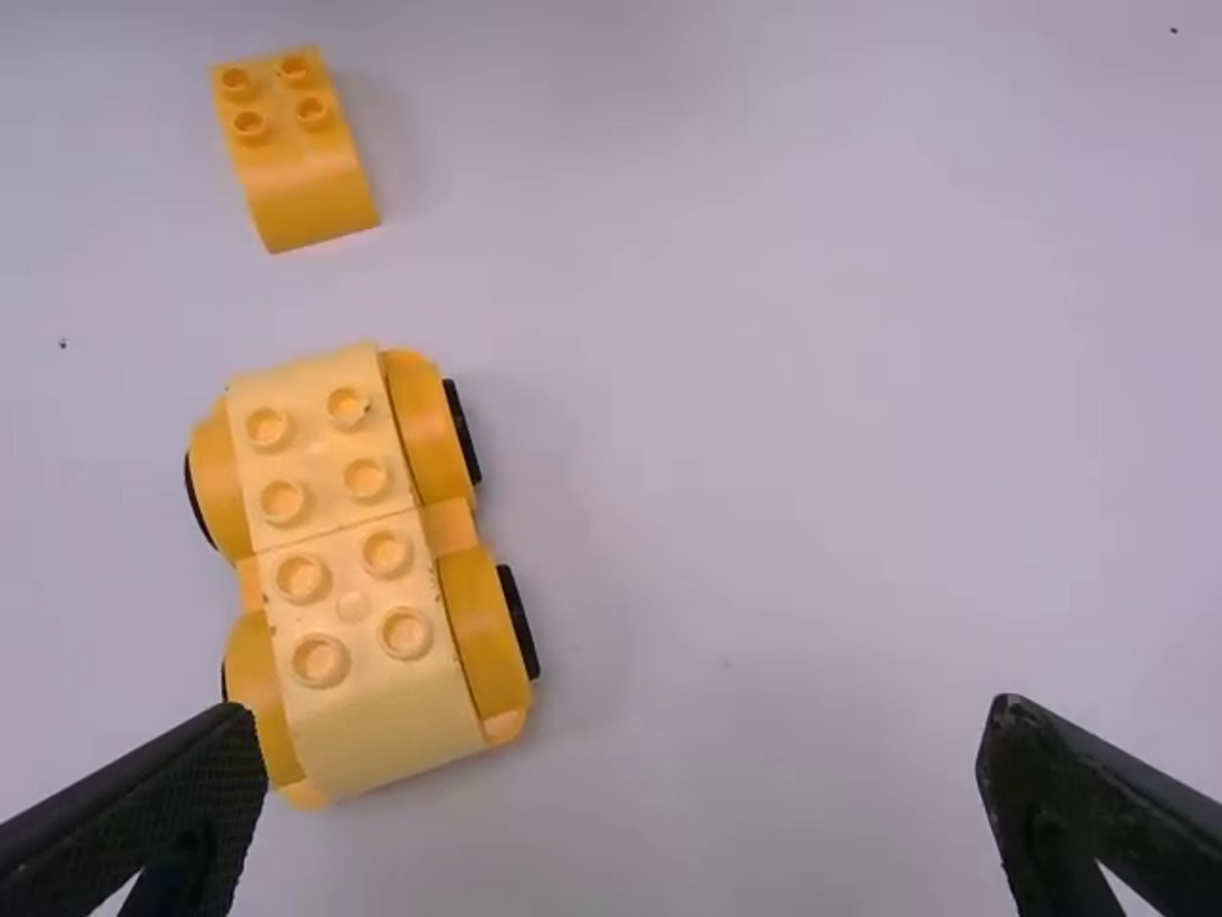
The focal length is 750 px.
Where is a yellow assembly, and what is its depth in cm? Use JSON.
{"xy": [384, 663], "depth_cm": 13.9}
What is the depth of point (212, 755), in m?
0.085
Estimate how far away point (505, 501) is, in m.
0.192
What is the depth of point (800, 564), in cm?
19.3
